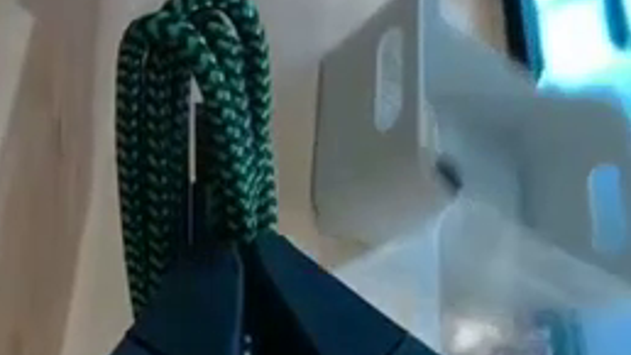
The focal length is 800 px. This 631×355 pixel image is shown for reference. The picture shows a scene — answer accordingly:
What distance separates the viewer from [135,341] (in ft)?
0.238

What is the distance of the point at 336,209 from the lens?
0.420m

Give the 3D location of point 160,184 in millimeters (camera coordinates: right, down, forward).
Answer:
(-21, 1, 107)

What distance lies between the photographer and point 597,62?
2.850 meters

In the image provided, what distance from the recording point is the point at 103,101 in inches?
13.92

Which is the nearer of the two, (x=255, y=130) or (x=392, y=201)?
(x=255, y=130)

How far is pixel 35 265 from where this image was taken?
304mm

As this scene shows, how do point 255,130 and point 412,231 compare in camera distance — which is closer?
point 255,130

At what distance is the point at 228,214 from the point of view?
0.346ft

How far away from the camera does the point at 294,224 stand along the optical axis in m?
0.415

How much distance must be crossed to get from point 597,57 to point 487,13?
2397 mm

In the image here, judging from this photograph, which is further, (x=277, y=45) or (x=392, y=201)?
(x=277, y=45)

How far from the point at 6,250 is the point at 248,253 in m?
0.229

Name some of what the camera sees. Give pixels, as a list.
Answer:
- green-and-black braided cable (209, 133)

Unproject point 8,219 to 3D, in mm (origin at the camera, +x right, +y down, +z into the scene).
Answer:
(-122, 17, 302)

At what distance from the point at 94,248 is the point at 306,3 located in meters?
0.224

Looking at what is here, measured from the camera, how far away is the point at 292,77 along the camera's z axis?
0.451 meters

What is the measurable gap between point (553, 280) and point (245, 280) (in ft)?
1.237
